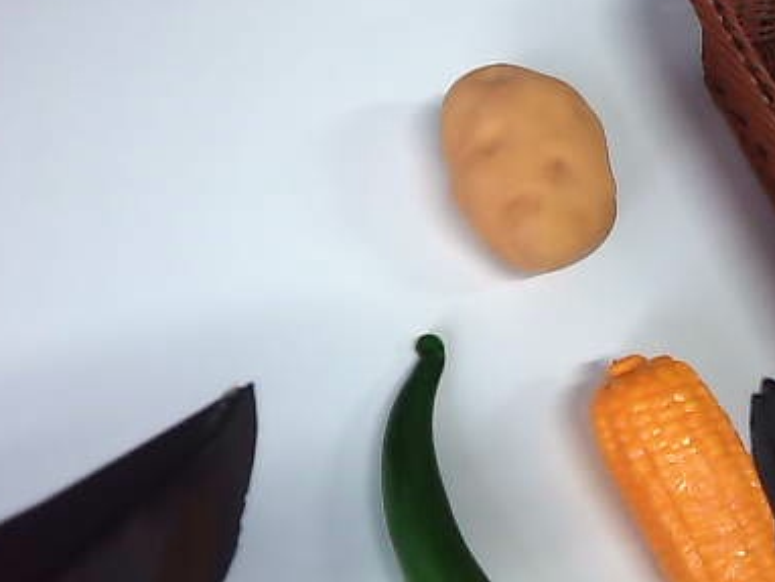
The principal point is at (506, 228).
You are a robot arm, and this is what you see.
Question: Using camera axes x right, y down, z forward, what displacement in mm would take the gripper's fingertips to the corn?
Answer: (68, 69, 170)

Question: Work out the vector from the gripper's fingertips to the cucumber, giving x, y, z in mm along the camera axes x right, y down, z forward.
Answer: (-16, 78, 156)

Question: camera frame is x right, y down, z forward. where is the potato, in mm?
Answer: (9, -23, 346)

